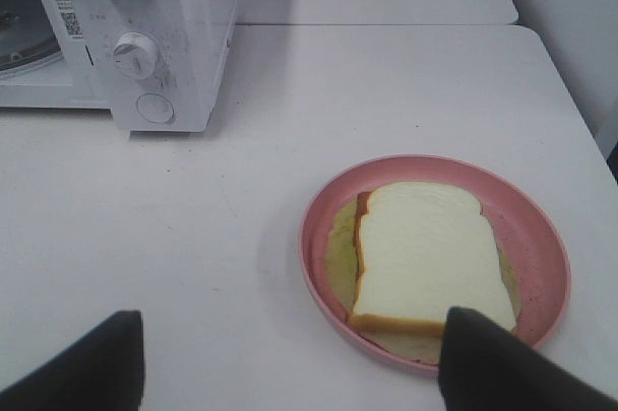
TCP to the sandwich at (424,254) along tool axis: 23 centimetres
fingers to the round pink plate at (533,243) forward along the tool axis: 28 centimetres
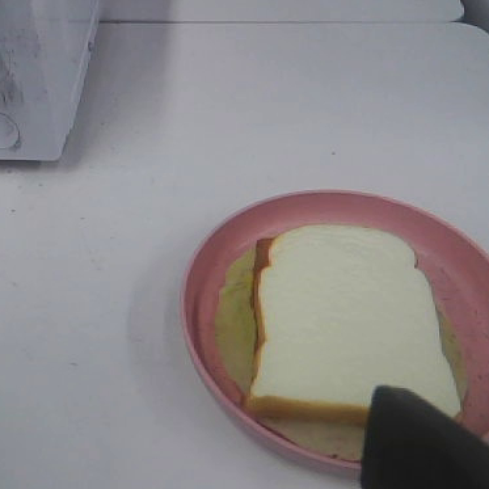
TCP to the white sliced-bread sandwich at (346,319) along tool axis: 23 centimetres
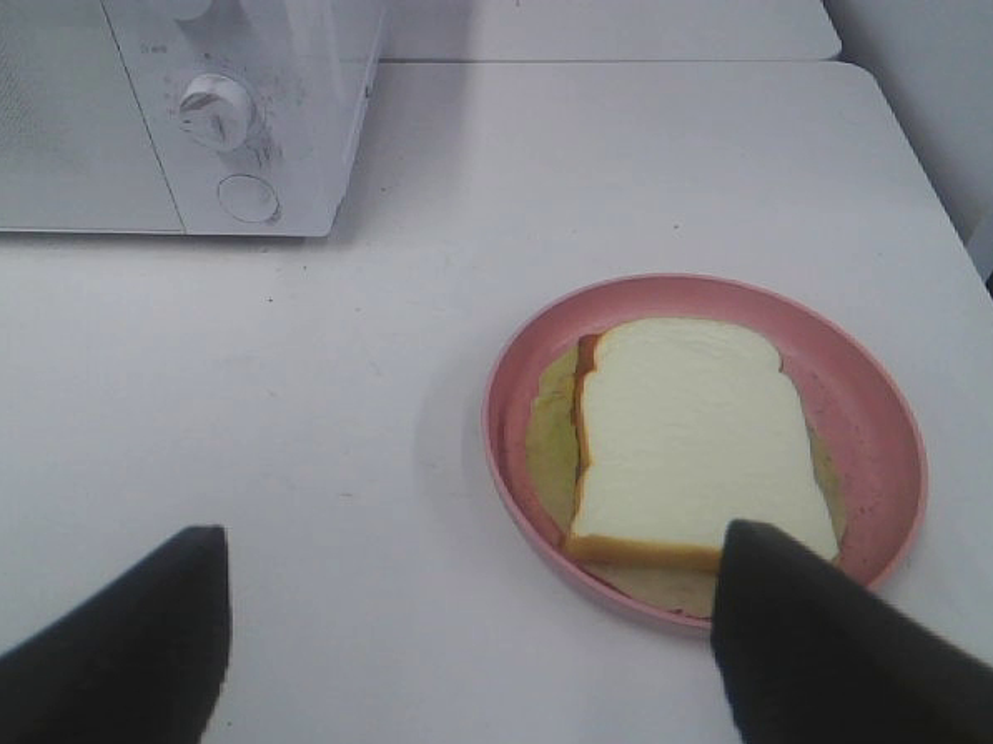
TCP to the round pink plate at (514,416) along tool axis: 28 centimetres
